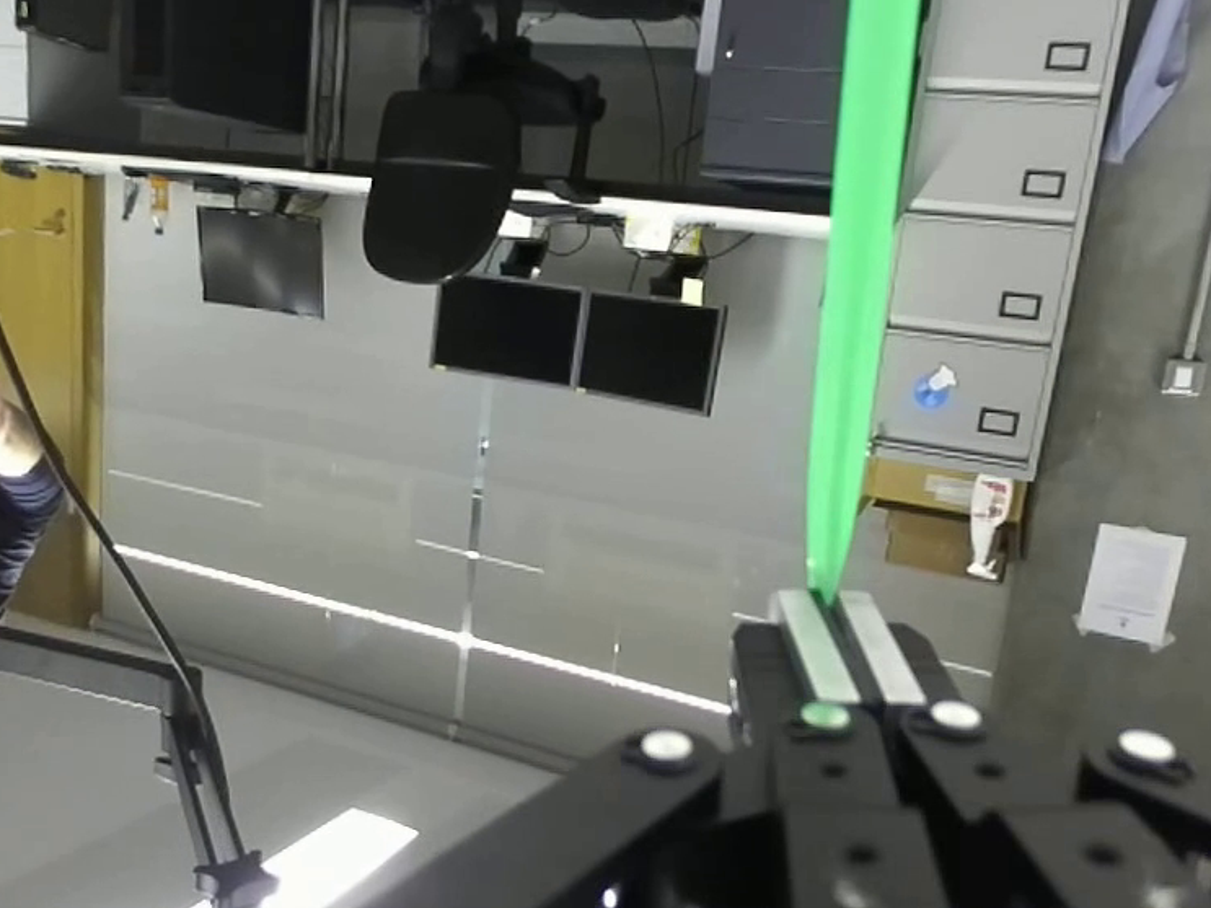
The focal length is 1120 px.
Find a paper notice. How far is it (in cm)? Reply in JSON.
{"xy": [1130, 584], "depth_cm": 295.6}
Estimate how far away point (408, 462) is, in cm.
409.3
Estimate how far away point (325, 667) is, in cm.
438.6
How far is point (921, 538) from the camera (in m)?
3.135
